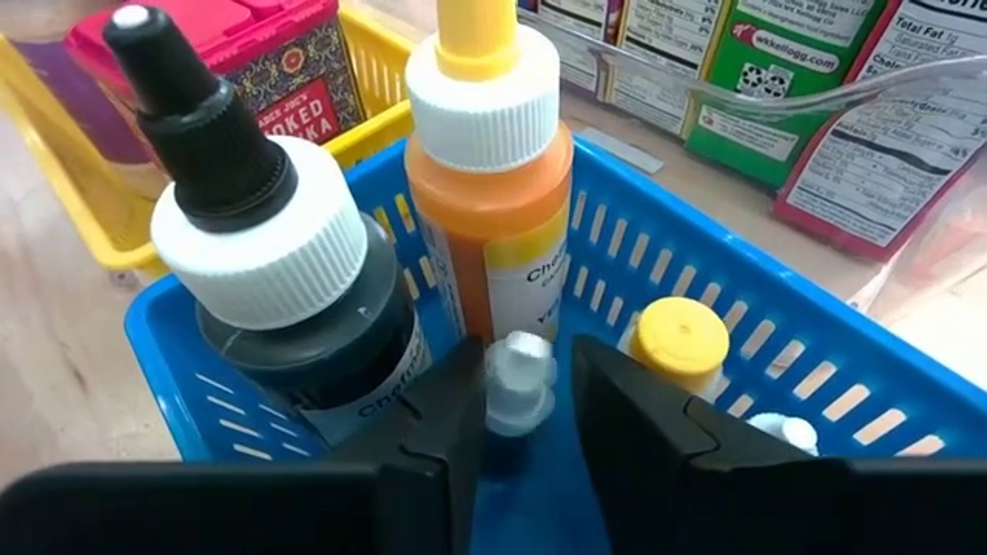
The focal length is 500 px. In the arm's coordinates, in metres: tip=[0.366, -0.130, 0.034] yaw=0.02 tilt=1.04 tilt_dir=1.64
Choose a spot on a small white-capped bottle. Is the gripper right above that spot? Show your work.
Small white-capped bottle: pixel (517, 373)
Spot straight below the gripper: (539, 361)
Offset right in the picture ≈ -0.005 m
Offset up in the picture ≈ -0.006 m
Picture right, in the arm's axes = (cos(yaw), sin(yaw)) = (cos(0.02), sin(0.02)) = (1.000, 0.020)
Picture up, in the arm's axes = (-sin(yaw), cos(yaw)) = (-0.020, 1.000)
Move = offset right × picture right + offset up × picture up = -0.005 × (1.000, 0.020) + (-0.006) × (-0.020, 1.000) = (-0.005, -0.006) m
Target = tip + move = (0.366, -0.130) + (-0.005, -0.006) = (0.361, -0.136) m
Length of the move = √((-0.005)² + (-0.006)²) = 0.008 m
Lined up (within 0.02 m)? 0.008 < 0.02, so yes
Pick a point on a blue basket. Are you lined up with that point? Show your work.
Blue basket: pixel (216, 403)
Spot straight below the gripper: (539, 361)
Offset right in the picture ≈ -0.069 m
Offset up in the picture ≈ -0.009 m
Picture right, in the arm's axes = (cos(yaw), sin(yaw)) = (cos(0.02), sin(0.02)) = (1.000, 0.020)
Picture up, in the arm's axes = (-sin(yaw), cos(yaw)) = (-0.020, 1.000)
Move = offset right × picture right + offset up × picture up = -0.069 × (1.000, 0.020) + (-0.009) × (-0.020, 1.000) = (-0.069, -0.010) m
Target = tip + move = (0.366, -0.130) + (-0.069, -0.010) = (0.297, -0.140) m
Length of the move = √((-0.069)² + (-0.010)²) = 0.070 m
Lined up (within 0.02 m)? 0.070 ≥ 0.02, so no
